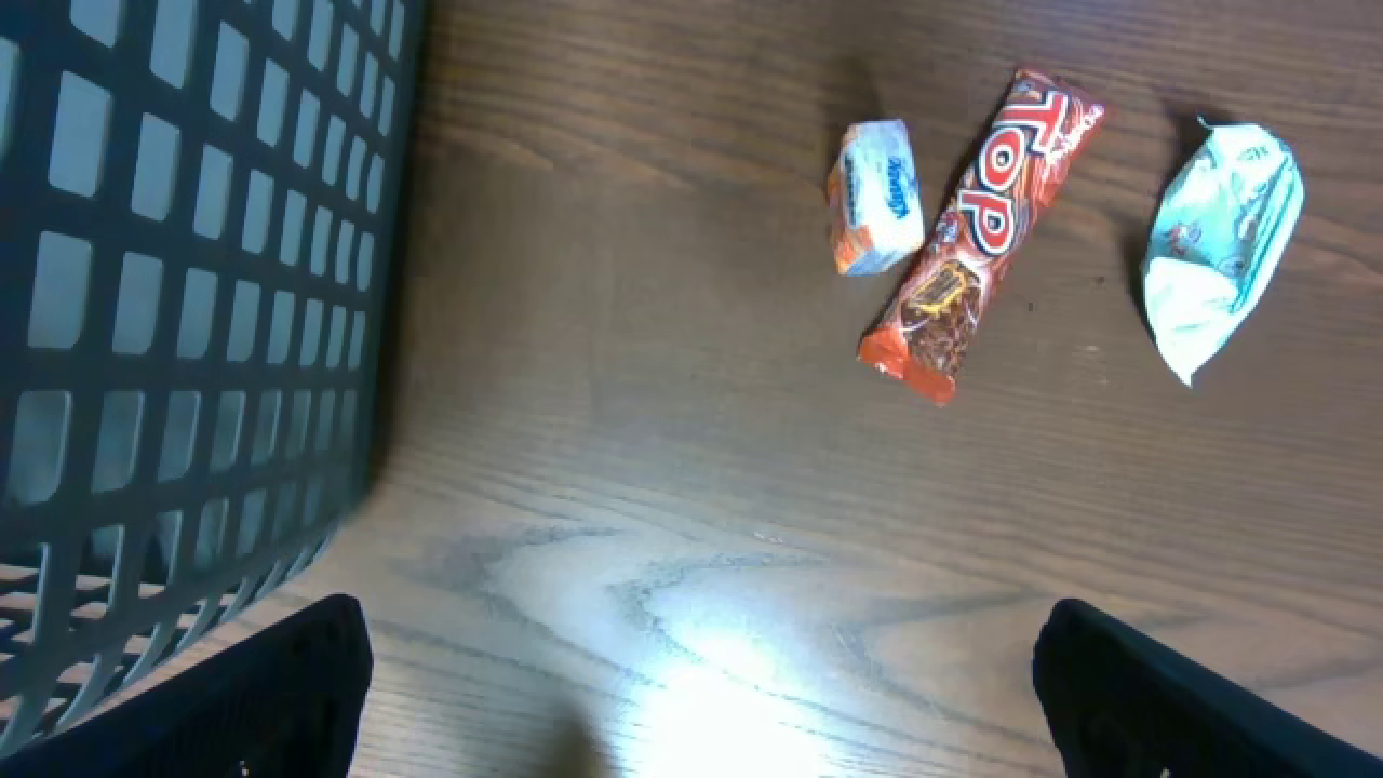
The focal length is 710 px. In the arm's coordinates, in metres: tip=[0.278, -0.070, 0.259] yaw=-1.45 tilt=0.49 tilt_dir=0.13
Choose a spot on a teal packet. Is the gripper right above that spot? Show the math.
Teal packet: pixel (1237, 193)
Where the gripper would land: (699, 476)
Error right in the picture ≈ 0.244 m
Error up in the picture ≈ 0.133 m
Picture right, in the arm's axes = (cos(yaw), sin(yaw)) = (cos(-1.45), sin(-1.45)) = (0.121, -0.993)
Picture up, in the arm's axes = (-sin(yaw), cos(yaw)) = (0.993, 0.121)
Move = error right * picture right + error up * picture up = 0.244 * (0.121, -0.993) + 0.133 * (0.993, 0.121) = (0.162, -0.226) m
Goal = tip + move = (0.278, -0.070) + (0.162, -0.226) = (0.440, -0.296) m
Length of the move = sqrt(0.162^2 + (-0.226)^2) = 0.278 m
Lined up (within 0.02 m)? 0.278 >= 0.02, so no
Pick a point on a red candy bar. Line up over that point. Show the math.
Red candy bar: pixel (1049, 117)
Where the gripper would land: (699, 476)
Error right in the picture ≈ 0.169 m
Error up in the picture ≈ 0.176 m
Picture right, in the arm's axes = (cos(yaw), sin(yaw)) = (cos(-1.45), sin(-1.45)) = (0.121, -0.993)
Picture up, in the arm's axes = (-sin(yaw), cos(yaw)) = (0.993, 0.121)
Move = error right * picture right + error up * picture up = 0.169 * (0.121, -0.993) + 0.176 * (0.993, 0.121) = (0.195, -0.147) m
Goal = tip + move = (0.278, -0.070) + (0.195, -0.147) = (0.473, -0.217) m
Length of the move = sqrt(0.195^2 + (-0.147)^2) = 0.244 m
Lined up before moving (within 0.02 m)? 0.244 >= 0.02, so no
